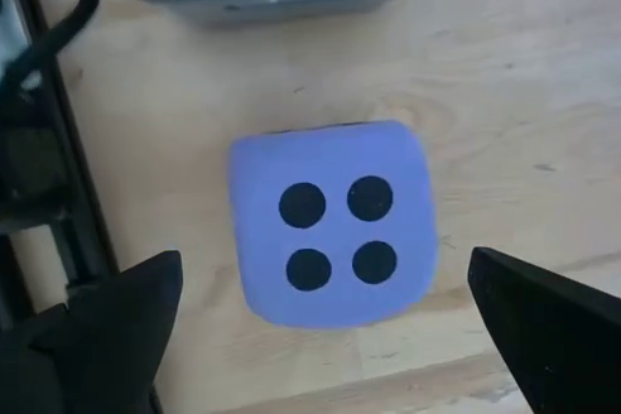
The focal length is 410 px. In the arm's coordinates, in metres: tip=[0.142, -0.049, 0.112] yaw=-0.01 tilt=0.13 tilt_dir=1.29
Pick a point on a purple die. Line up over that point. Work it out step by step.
Purple die: pixel (331, 226)
Where the gripper would land: (308, 215)
Gap right in the image ≈ 0.008 m
Gap up in the image ≈ -0.004 m
Image right, in the arm's axes = (cos(yaw), sin(yaw)) = (cos(-0.01), sin(-0.01)) = (1.000, -0.010)
Image up, in the arm's axes = (-sin(yaw), cos(yaw)) = (0.010, 1.000)
Move = gap right · image right + gap up · image up = 0.008 · (1.000, -0.010) + (-0.004) · (0.010, 1.000) = (0.008, -0.004) m
Target = tip + move = (0.142, -0.049) + (0.008, -0.004) = (0.150, -0.053) m
Distance to move = √(0.008² + (-0.004)²) = 0.009 m
Lined up before the move (within 0.02 m)? 0.009 < 0.02, so yes
